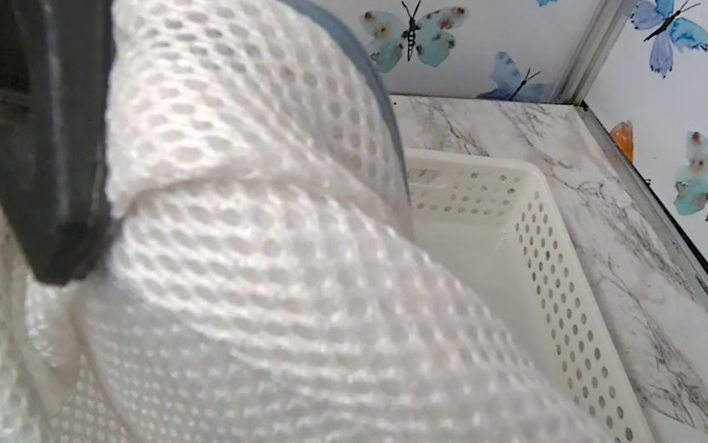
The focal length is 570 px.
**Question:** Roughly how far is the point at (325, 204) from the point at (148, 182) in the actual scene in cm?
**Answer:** 2.3

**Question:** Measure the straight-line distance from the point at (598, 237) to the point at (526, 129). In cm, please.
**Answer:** 17.6

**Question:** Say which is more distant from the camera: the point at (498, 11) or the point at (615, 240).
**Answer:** point at (498, 11)

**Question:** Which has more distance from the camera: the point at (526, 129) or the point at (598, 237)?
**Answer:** point at (526, 129)

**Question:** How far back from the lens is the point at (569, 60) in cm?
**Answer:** 83.1

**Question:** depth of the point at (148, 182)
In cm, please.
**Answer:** 7.1

